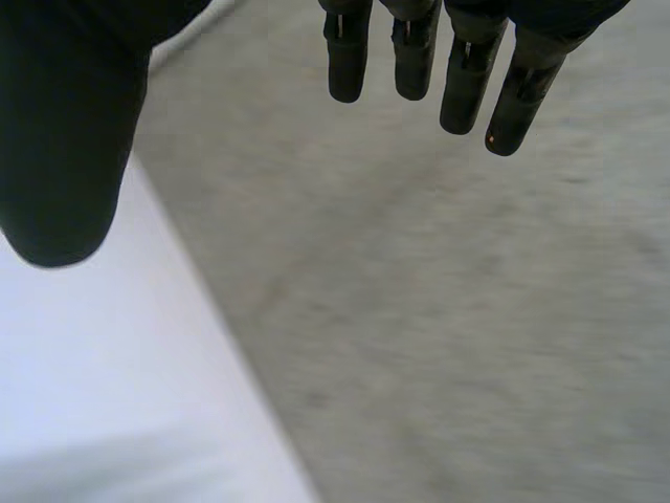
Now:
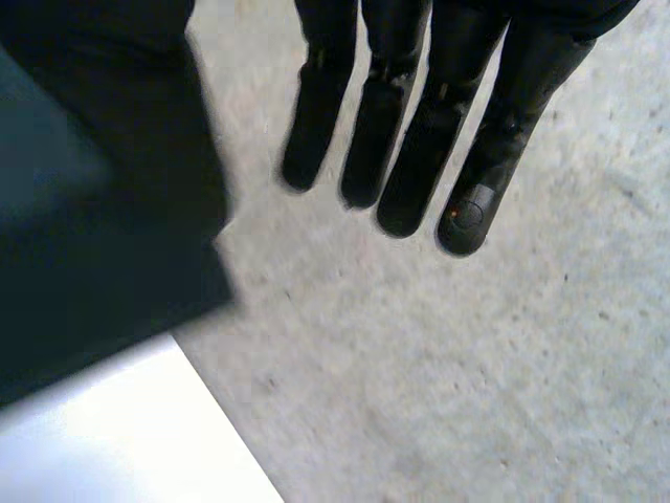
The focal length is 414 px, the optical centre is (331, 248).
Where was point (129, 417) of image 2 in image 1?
[203, 399]
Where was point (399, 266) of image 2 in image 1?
[438, 300]
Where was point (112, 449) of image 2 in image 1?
[192, 418]
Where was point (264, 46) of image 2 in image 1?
[333, 113]
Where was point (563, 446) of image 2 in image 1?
[586, 477]
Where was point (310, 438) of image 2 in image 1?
[348, 450]
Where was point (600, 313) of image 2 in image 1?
[621, 354]
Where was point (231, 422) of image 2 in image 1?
[278, 429]
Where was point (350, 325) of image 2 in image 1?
[391, 349]
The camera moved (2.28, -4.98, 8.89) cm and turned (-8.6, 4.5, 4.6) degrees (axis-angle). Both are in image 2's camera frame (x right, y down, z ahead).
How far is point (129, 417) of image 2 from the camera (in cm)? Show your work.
In image 1: (203, 399)
Lens distortion: small
Corrected for the turn = (203, 399) rotated by (8.6, -4.5, -4.6) degrees = (183, 345)
Parallax in y = 345 - 417 = -72 px
Pixels from centre = 345 - 248 = 97 px
Depth = (focal length × move down - pixels from centre × move ahead) / parallax = (414 × (-4.98) - 97 × 8.89) / (-72) = (-2061.72 - 862.33) / (-72) = -2924.05 / (-72) = 40.6 cm
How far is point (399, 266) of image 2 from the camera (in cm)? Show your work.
In image 1: (438, 300)
Lens distortion: small
Corrected for the turn = (438, 300) rotated by (8.6, -4.5, -4.6) degrees = (405, 230)
Parallax in y = 230 - 266 = -36 px
Pixels from centre = 230 - 248 = -18 px
Depth = (focal length × move down - pixels from centre × move ahead) / parallax = (414 × (-4.98) - (-18) × 8.89) / (-36) = (-2061.72 - (-160.02)) / (-36) = -1901.7 / (-36) = 52.8 cm
